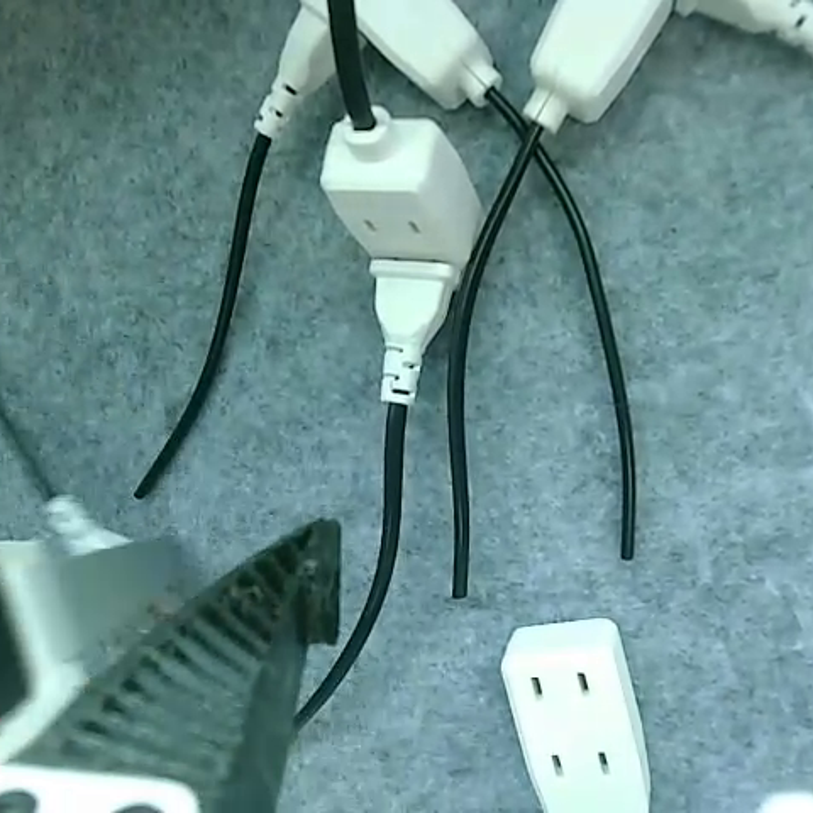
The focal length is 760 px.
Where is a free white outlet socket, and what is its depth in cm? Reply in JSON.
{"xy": [571, 712], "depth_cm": 19.7}
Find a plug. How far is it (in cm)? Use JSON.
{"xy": [410, 305], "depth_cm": 20.0}
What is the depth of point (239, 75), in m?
0.239
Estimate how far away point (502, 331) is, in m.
0.214
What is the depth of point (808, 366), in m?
0.187
